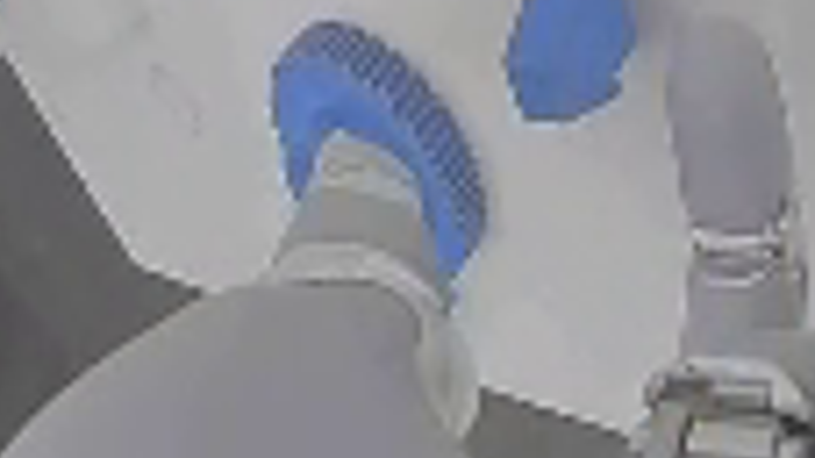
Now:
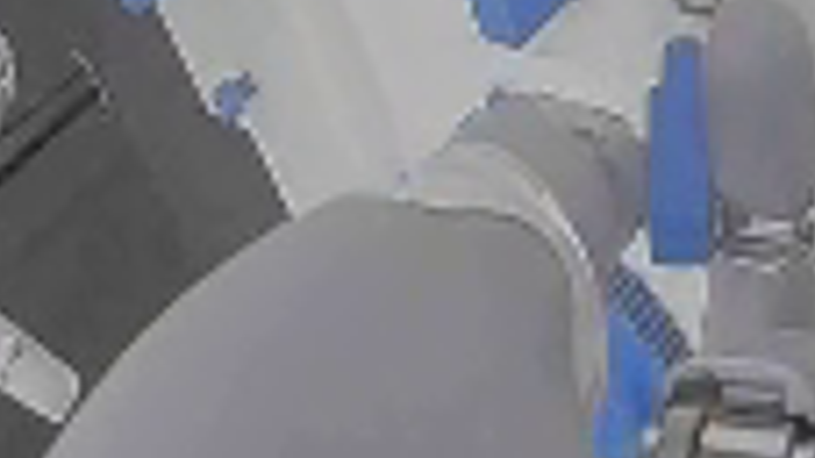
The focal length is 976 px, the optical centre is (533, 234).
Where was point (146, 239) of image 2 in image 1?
out of view
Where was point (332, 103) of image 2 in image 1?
out of view
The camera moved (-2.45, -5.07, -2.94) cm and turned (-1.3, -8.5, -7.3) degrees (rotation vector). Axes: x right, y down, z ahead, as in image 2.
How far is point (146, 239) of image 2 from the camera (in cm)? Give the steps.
Match in image 1: out of view, so can't triangulate
Depth ~ 126.4 cm
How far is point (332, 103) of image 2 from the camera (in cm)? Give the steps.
Match in image 1: out of view, so can't triangulate
Depth ~ 30.2 cm
